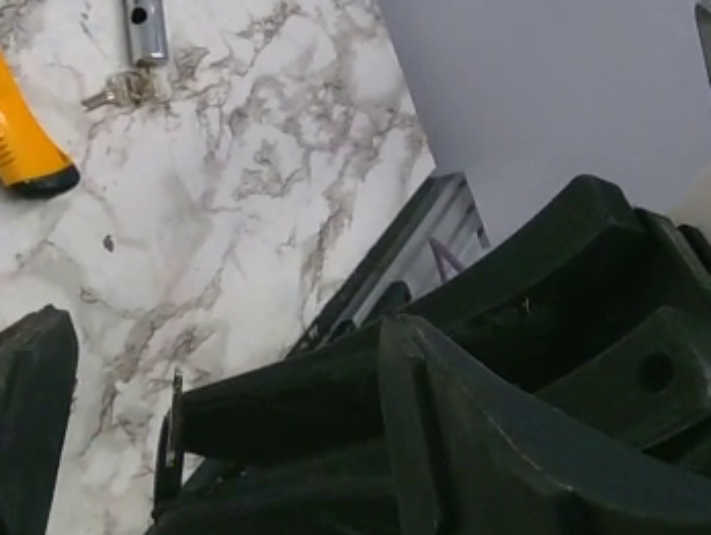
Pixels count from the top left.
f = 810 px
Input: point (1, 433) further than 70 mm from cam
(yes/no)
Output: yes
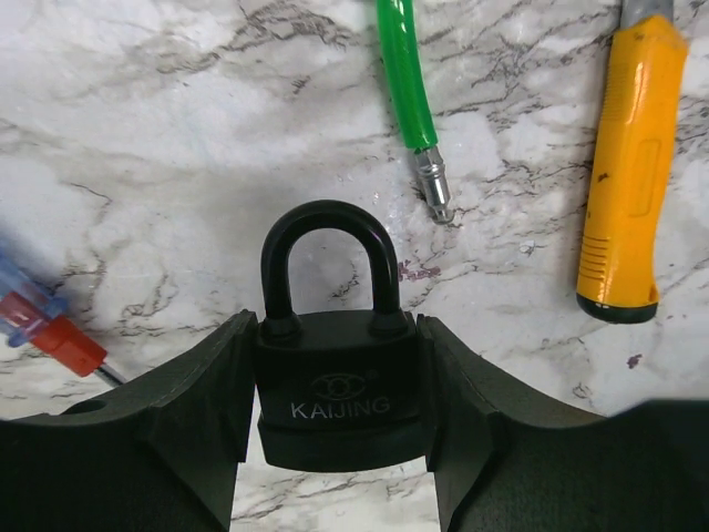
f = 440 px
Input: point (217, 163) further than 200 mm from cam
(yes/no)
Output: no
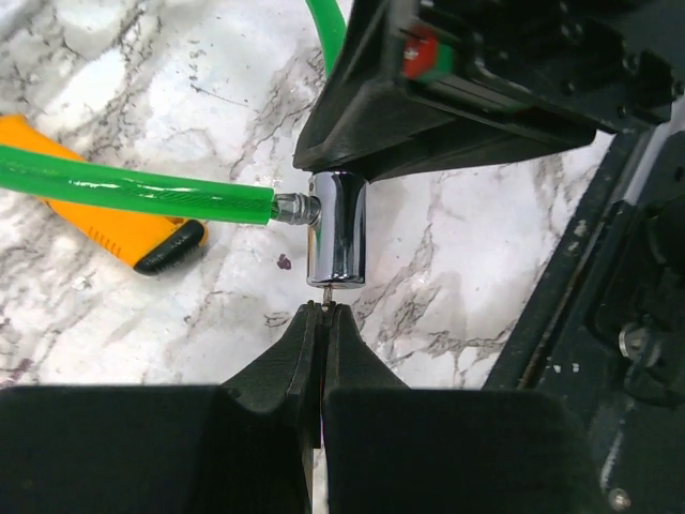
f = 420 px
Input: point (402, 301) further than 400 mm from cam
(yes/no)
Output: no
